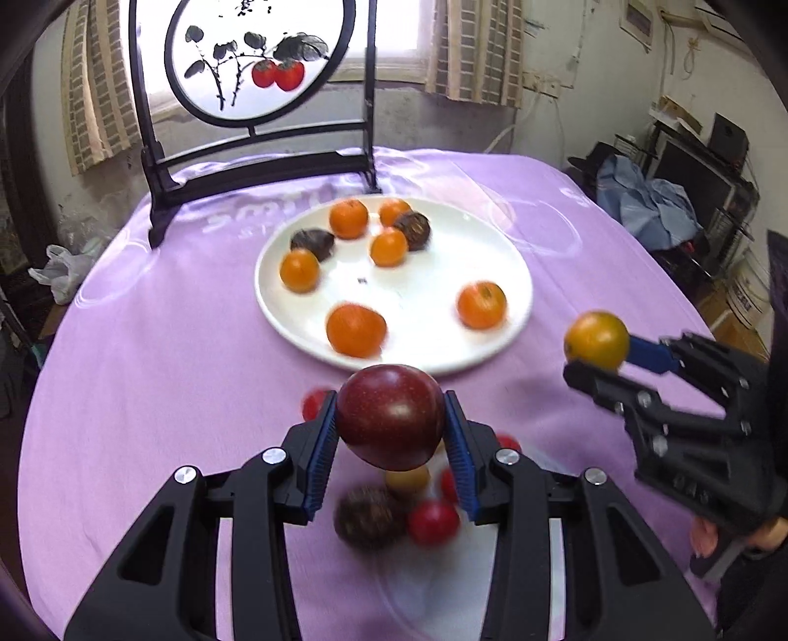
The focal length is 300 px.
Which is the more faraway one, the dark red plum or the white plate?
The white plate.

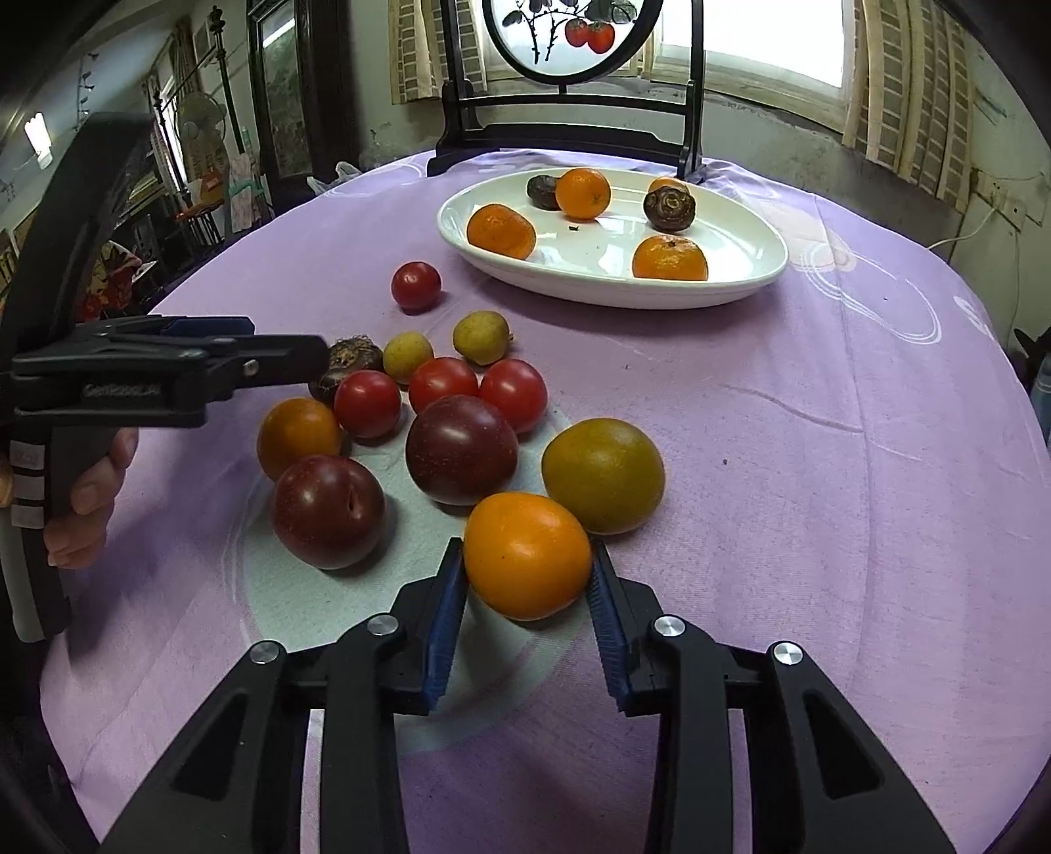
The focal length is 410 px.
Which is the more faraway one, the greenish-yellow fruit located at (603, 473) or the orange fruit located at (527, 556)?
The greenish-yellow fruit.

